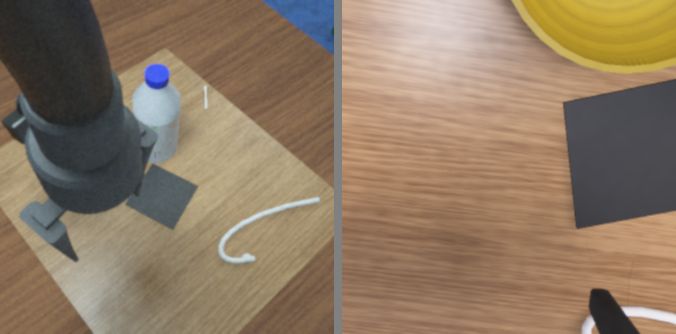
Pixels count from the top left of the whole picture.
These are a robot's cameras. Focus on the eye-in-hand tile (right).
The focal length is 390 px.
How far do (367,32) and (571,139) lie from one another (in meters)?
0.120

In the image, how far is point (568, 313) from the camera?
0.266m

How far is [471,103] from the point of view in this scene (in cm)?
20.6

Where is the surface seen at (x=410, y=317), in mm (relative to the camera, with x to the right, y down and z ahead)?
(-66, 101, 252)

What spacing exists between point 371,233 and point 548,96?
13.0 cm

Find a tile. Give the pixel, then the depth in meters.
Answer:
(640, 150), 0.227 meters

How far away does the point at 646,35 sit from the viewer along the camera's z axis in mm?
191

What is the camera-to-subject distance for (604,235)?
0.247m

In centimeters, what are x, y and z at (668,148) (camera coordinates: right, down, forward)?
(8.8, -1.0, 22.8)

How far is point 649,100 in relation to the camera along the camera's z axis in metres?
0.217

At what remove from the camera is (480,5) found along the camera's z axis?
0.623 ft

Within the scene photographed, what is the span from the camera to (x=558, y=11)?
0.184m

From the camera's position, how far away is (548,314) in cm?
26.4

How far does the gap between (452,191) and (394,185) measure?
0.034 metres
